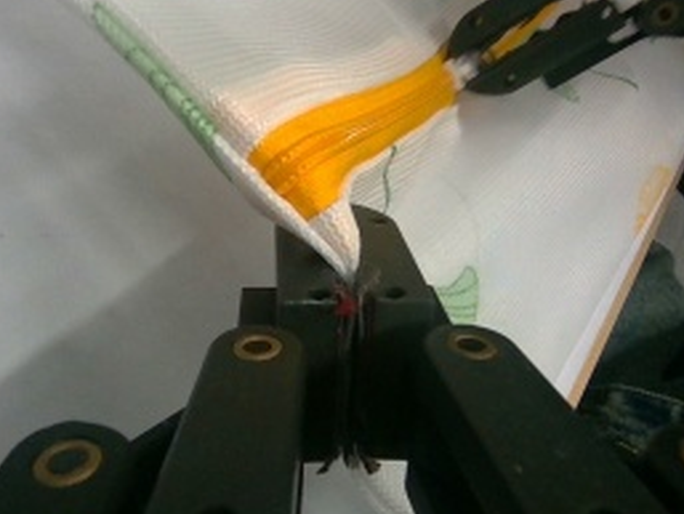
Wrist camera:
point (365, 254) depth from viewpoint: 3.8 in
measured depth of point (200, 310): 5.2 in
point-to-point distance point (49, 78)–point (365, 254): 3.7 in
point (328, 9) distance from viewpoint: 7.5 in
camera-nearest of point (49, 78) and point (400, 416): Point (400, 416)
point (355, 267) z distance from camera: 3.7 in
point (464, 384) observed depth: 2.6 in
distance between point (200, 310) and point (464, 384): 3.2 in
